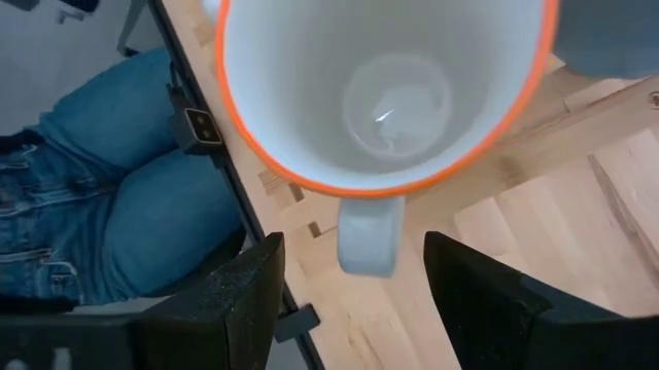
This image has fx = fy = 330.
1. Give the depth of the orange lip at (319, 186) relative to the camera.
Estimated at 85 mm.
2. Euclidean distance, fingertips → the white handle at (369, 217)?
Approximately 16 mm.
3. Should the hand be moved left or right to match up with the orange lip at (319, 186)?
Left, judging by the image.
